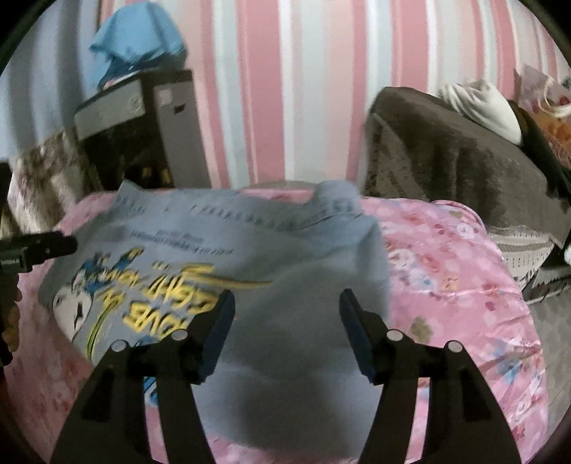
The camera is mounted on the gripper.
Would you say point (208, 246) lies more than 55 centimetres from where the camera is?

no

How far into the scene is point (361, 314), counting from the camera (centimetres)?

8.9 centimetres

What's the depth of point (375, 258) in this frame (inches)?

6.9 inches

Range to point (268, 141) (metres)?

0.775 metres

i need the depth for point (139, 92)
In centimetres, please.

37.8 centimetres

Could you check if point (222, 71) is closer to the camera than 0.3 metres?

no

